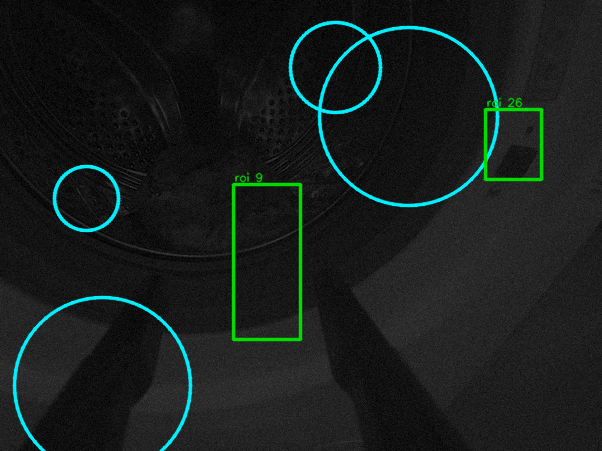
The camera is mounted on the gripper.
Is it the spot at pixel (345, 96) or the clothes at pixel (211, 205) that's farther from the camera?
The spot at pixel (345, 96).

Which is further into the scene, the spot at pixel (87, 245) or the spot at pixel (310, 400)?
The spot at pixel (310, 400).

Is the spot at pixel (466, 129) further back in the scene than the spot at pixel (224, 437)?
Nope.

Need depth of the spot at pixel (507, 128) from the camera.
0.233 metres.

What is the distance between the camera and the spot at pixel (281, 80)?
0.496 metres.

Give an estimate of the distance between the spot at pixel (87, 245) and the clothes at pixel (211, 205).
0.115 metres.

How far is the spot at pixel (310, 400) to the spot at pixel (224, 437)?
0.086 metres.

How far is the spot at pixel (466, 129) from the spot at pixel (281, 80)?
0.332 metres.

